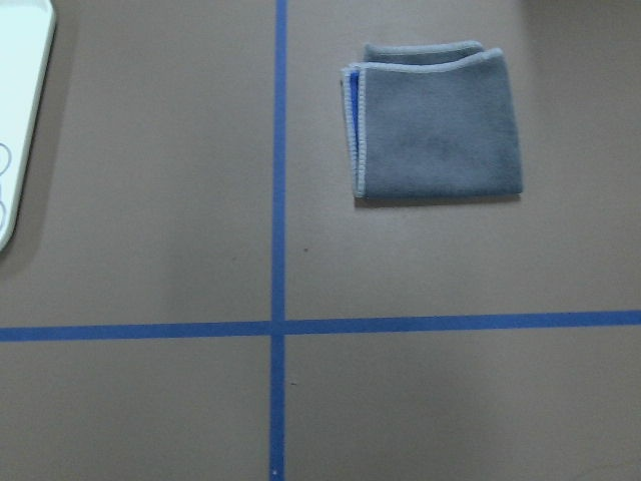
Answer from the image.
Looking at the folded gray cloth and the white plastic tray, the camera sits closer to the folded gray cloth.
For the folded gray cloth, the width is 12.8 centimeters.
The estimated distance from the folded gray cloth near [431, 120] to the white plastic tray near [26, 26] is 37.5 centimeters.
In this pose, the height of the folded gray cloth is 1.7 centimeters.
